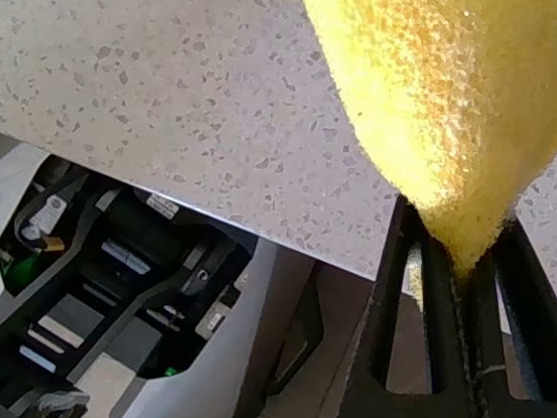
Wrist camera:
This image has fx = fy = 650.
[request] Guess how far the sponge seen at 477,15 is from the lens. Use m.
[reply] The camera is 0.085 m from the sponge seen at 477,15.
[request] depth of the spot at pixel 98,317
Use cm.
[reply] That's 92.4 cm.
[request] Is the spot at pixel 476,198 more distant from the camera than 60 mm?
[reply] Yes
